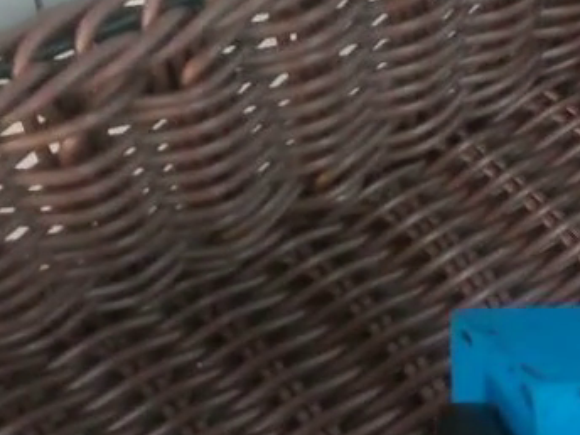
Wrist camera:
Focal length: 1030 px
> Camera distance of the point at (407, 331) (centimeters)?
21.4
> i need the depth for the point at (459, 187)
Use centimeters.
22.8
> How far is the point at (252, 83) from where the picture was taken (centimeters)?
18.7
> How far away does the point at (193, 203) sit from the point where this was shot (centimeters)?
20.3
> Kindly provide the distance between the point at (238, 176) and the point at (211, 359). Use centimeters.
3.7
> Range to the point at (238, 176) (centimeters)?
20.5
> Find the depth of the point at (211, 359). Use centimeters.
20.6
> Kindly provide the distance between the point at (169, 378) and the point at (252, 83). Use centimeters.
6.1
